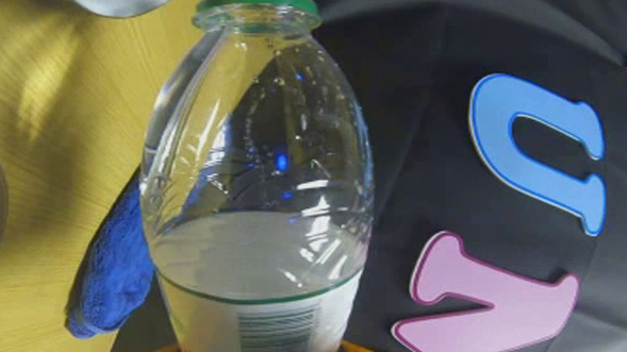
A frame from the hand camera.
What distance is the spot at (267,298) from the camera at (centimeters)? ~7.7 cm
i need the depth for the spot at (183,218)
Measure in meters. ~0.075 m
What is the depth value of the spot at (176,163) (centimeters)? ~7.4 cm
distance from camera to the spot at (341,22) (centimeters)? ~59.4 cm
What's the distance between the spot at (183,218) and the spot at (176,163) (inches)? ~0.6 in
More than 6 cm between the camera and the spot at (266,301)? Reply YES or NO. YES
